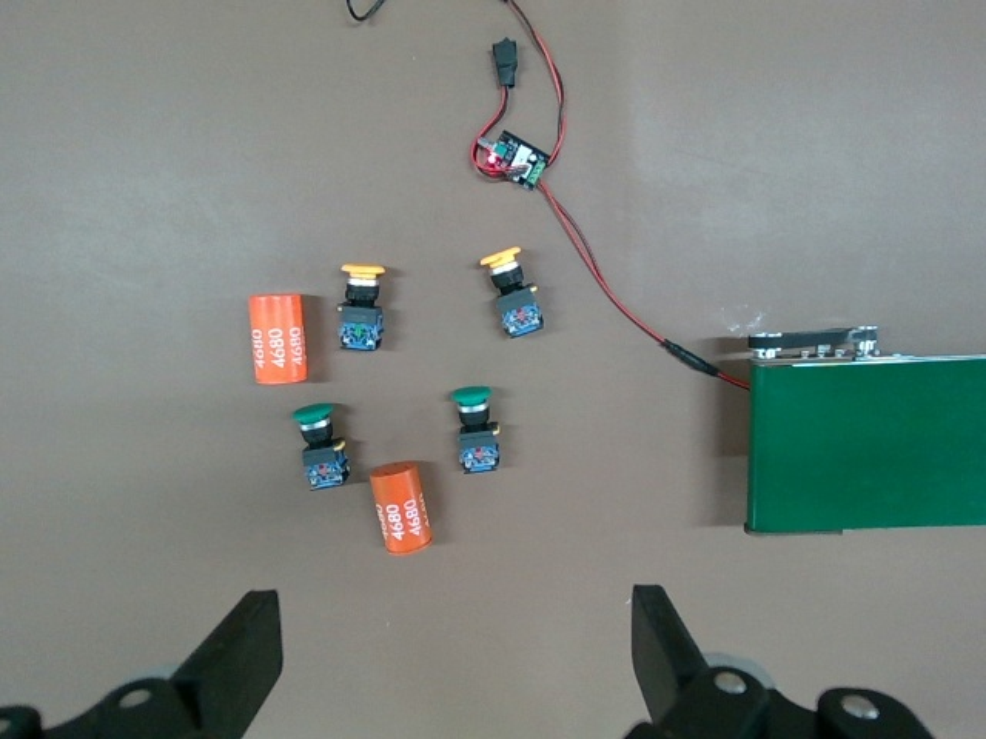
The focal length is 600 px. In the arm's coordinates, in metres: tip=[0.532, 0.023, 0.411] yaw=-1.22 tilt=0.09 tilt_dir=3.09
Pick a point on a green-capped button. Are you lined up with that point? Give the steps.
Green-capped button: pixel (470, 396)
Where the gripper would land: (502, 368)
Gap right in the image ≈ -0.029 m
Gap up in the image ≈ -0.021 m
Image right, in the arm's axes = (cos(yaw), sin(yaw)) = (cos(-1.22), sin(-1.22)) = (0.344, -0.939)
Image up, in the arm's axes = (-sin(yaw), cos(yaw)) = (0.939, 0.344)
Move = gap right · image right + gap up · image up = -0.029 · (0.344, -0.939) + (-0.021) · (0.939, 0.344) = (-0.030, 0.020) m
Goal = tip + move = (0.532, 0.023) + (-0.030, 0.020) = (0.502, 0.043) m
Distance to move = √((-0.030)² + 0.020²) = 0.036 m
Lined up (within 0.02 m)? 0.036 ≥ 0.02, so no
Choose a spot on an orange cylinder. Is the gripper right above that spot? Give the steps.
Orange cylinder: pixel (279, 354)
Where the gripper would land: (502, 368)
Gap right in the image ≈ -0.200 m
Gap up in the image ≈ 0.021 m
Image right, in the arm's axes = (cos(yaw), sin(yaw)) = (cos(-1.22), sin(-1.22)) = (0.344, -0.939)
Image up, in the arm's axes = (-sin(yaw), cos(yaw)) = (0.939, 0.344)
Move = gap right · image right + gap up · image up = -0.200 · (0.344, -0.939) + 0.021 · (0.939, 0.344) = (-0.049, 0.195) m
Goal = tip + move = (0.532, 0.023) + (-0.049, 0.195) = (0.483, 0.218) m
Distance to move = √((-0.049)² + 0.195²) = 0.201 m
Lined up (within 0.02 m)? 0.201 ≥ 0.02, so no
